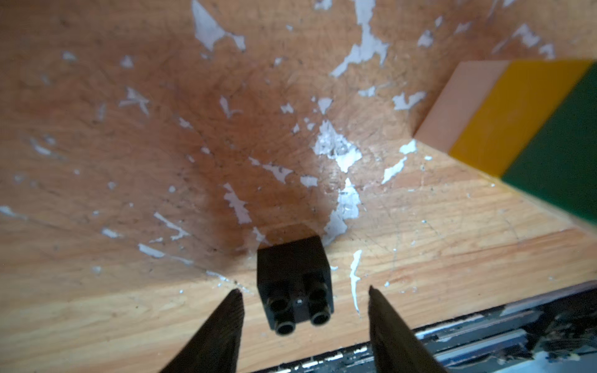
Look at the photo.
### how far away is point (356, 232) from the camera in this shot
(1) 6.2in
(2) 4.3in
2

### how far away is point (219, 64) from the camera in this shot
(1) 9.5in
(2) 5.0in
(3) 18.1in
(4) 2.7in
4

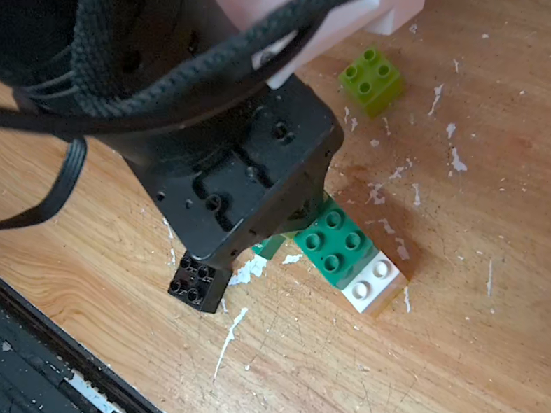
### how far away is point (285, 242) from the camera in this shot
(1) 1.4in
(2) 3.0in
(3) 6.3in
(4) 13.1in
4

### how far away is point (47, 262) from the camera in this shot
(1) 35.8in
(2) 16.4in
2

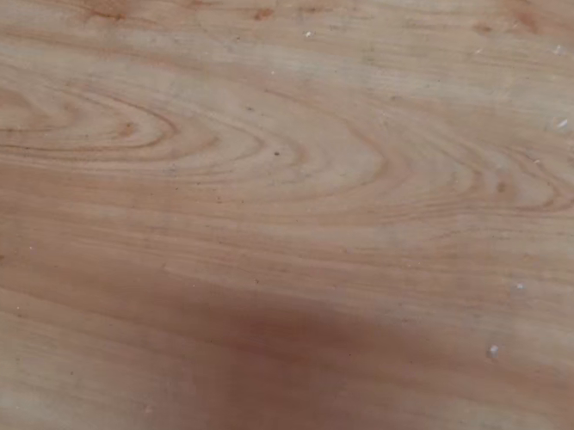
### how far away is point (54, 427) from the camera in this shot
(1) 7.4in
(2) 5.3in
1

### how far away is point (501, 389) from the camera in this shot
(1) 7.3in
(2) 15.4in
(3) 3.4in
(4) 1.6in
1

